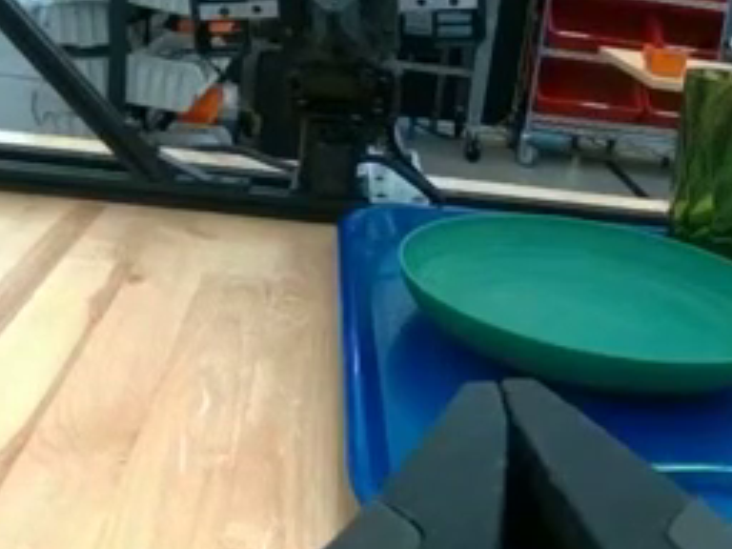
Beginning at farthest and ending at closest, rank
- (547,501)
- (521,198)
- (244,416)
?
(521,198), (244,416), (547,501)

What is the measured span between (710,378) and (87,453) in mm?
309

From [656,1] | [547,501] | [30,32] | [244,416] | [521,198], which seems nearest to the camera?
[547,501]

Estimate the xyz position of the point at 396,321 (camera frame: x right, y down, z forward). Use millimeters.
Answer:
(19, 29, 572)

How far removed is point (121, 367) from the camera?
48.8 cm

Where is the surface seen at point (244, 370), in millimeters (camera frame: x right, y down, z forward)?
(-64, 51, 499)

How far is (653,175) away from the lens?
145.11 inches

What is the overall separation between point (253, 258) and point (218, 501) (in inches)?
11.02

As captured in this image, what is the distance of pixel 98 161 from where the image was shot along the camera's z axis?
2.466 feet

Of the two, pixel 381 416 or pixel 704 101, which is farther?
pixel 704 101

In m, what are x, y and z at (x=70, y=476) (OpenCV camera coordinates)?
(-0.125, 0.085, 0.397)

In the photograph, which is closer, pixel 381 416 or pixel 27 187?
pixel 381 416

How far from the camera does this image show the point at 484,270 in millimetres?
627

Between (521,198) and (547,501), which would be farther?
(521,198)

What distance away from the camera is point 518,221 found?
26.27 inches

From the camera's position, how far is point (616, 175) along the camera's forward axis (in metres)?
3.63

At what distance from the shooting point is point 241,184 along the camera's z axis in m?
0.74

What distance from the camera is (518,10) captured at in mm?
3826

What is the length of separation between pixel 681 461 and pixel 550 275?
0.21 metres

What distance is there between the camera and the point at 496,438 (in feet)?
0.28

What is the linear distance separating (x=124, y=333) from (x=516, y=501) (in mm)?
461

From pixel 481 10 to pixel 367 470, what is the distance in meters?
0.32

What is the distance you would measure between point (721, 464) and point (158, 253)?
1.270 feet
